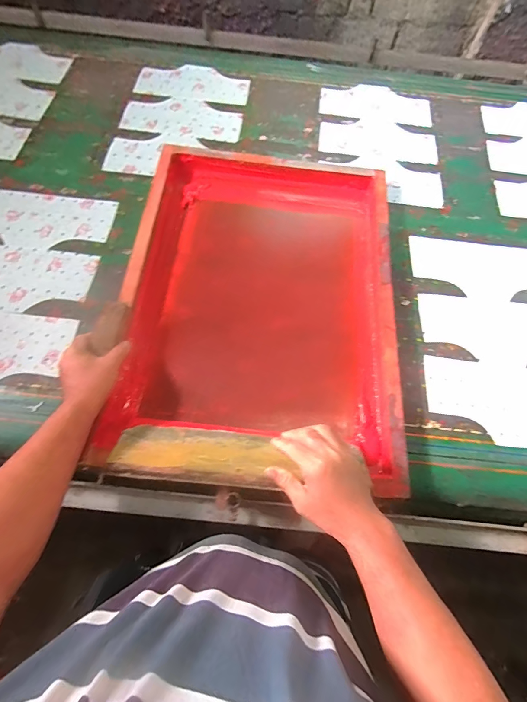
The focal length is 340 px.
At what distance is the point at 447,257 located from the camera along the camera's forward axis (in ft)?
2.508

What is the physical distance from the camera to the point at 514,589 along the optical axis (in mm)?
1289

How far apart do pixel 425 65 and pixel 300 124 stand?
1091 millimetres

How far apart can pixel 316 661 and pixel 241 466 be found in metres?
0.246

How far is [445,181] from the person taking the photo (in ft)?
2.821

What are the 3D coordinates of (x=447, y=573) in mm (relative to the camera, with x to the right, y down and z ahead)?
(782, 947, 1427)

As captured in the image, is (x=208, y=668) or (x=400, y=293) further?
(x=400, y=293)

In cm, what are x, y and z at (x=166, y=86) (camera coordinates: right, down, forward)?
(-28.0, -76.7, 97.2)

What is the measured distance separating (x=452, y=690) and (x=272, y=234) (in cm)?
77.0

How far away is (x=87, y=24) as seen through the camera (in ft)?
3.670

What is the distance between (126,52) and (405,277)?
3.564 ft

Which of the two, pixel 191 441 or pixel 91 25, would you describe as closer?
pixel 191 441

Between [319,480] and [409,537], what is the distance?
0.268 m

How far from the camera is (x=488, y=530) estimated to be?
544 mm

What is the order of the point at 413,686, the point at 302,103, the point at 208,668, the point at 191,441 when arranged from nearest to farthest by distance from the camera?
1. the point at 208,668
2. the point at 413,686
3. the point at 191,441
4. the point at 302,103

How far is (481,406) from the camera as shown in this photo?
626mm

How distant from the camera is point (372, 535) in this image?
0.380 m

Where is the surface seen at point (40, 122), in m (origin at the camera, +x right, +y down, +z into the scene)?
(-0.588, -0.603, 0.886)

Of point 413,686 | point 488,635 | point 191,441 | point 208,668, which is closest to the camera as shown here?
point 208,668

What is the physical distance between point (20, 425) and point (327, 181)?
824 millimetres

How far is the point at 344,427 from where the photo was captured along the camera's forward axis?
59.6 centimetres

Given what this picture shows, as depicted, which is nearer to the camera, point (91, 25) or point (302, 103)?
point (302, 103)

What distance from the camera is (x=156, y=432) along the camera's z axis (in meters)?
0.544
